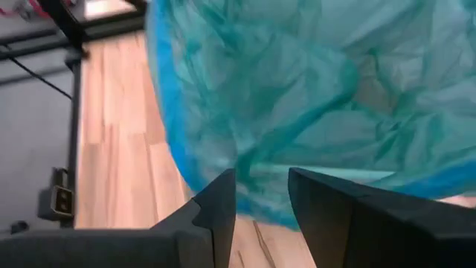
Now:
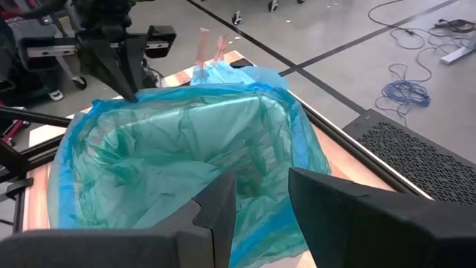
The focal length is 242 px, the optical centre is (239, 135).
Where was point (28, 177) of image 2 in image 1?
[84, 49]
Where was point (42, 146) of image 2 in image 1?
[100, 18]
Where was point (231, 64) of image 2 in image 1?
out of view
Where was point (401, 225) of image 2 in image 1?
on the gripper
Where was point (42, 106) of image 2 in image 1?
out of view
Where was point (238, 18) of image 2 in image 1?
out of view
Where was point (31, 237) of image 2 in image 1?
on the gripper
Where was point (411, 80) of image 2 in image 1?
out of view
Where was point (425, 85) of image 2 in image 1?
out of view
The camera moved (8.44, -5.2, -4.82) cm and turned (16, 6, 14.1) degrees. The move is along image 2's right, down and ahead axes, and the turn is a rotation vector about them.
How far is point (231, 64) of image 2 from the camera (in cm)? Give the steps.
Same point in image 1: out of view, so can't triangulate
Depth ≈ 86.4 cm
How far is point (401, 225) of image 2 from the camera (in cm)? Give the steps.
Same point in image 1: it moves with the camera, so can't triangulate
Depth ≈ 4.7 cm
